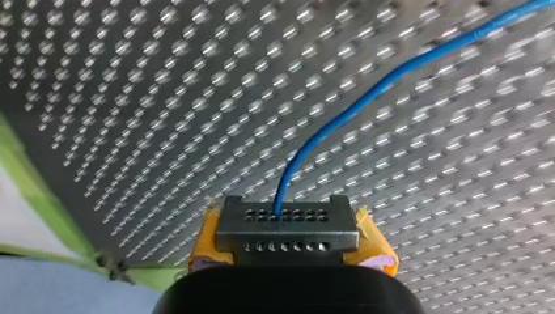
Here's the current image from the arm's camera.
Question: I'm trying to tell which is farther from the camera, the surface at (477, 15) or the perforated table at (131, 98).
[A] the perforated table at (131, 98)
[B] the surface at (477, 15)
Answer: A

